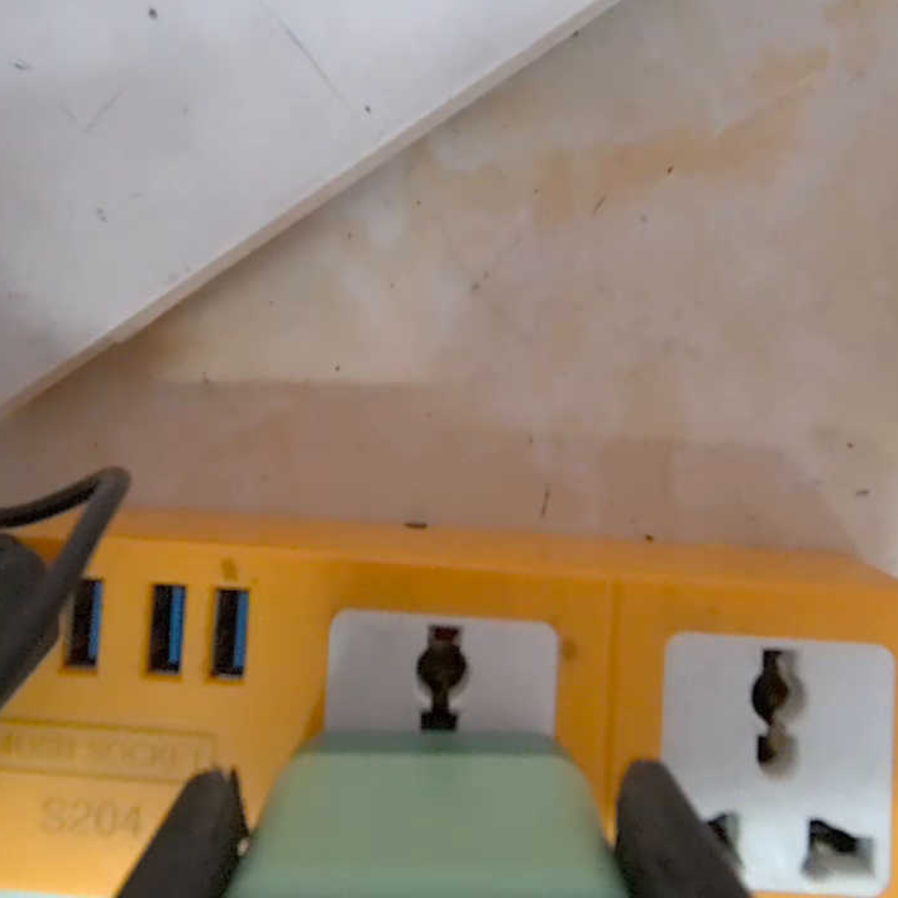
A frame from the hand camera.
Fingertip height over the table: 0.061 meters.
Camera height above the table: 0.159 meters.
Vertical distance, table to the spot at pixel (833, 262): 0.000 meters.
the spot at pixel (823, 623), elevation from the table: 0.029 meters.
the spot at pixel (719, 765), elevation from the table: 0.029 meters.
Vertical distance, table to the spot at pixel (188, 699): 0.029 meters.
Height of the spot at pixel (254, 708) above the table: 0.029 meters.
